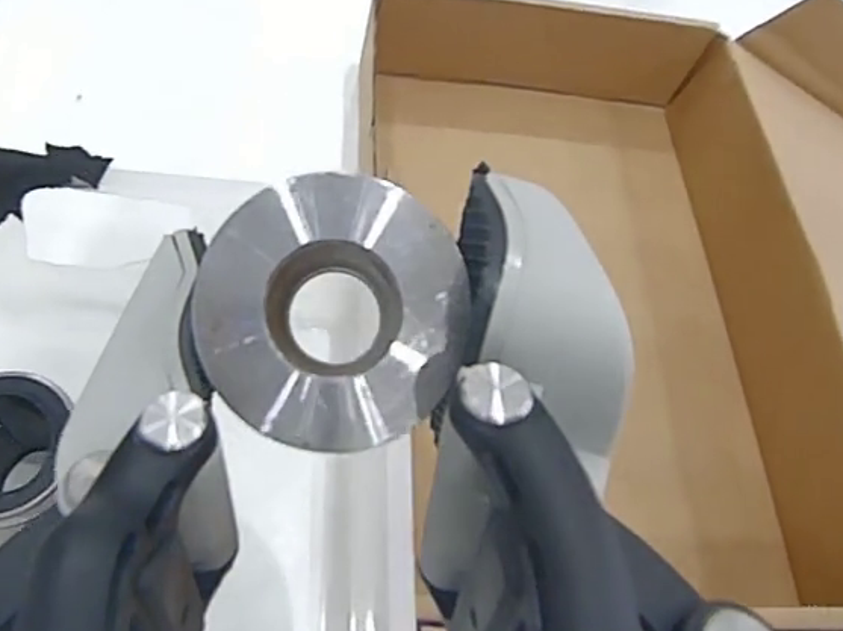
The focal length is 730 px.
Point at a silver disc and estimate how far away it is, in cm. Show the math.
Pixel: (327, 400)
Endpoints: (299, 447), (358, 175)
Apparent span = √((358 - 299)² + (447 - 175)²) = 278 px
Physical span ≈ 4.2 cm
Depth = focal length · physical span / apparent span = 730 · 4.2 / 278 = 11.0 cm
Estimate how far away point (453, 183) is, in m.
0.419
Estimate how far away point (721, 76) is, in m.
0.426
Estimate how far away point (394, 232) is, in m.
0.112
